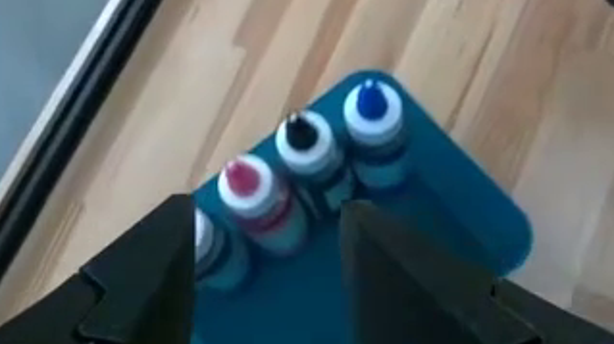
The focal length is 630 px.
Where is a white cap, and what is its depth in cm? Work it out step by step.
Pixel: (249, 204)
Edge pixels: (225, 202), (272, 171)
Apparent span = √((272 − 225)² + (202 − 171)²) = 56 px
Physical span ≈ 2.8 cm
Distance = focal length × physical span / apparent span = 630 × 2.8 / 56 = 31.5 cm
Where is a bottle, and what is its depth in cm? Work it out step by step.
Pixel: (305, 141)
Edge pixels: (295, 176), (340, 147)
Apparent span = √((340 − 295)² + (176 − 147)²) = 54 px
Physical span ≈ 2.7 cm
Distance = focal length × physical span / apparent span = 630 × 2.7 / 54 = 31.5 cm
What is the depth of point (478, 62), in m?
0.405
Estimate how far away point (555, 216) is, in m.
0.354
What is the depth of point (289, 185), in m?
0.328
